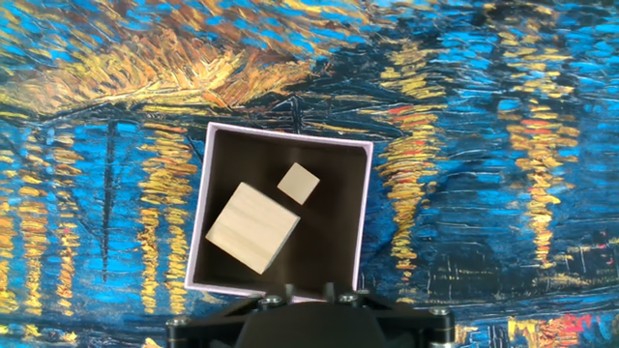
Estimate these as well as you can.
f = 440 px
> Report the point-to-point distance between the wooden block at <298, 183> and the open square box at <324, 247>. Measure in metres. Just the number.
0.073
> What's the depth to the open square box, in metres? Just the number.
0.442
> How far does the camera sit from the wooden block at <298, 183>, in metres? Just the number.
0.423
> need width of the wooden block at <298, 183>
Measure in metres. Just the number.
0.029
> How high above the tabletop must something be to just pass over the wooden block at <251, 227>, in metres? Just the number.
0.057
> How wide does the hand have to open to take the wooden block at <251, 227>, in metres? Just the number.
0.062
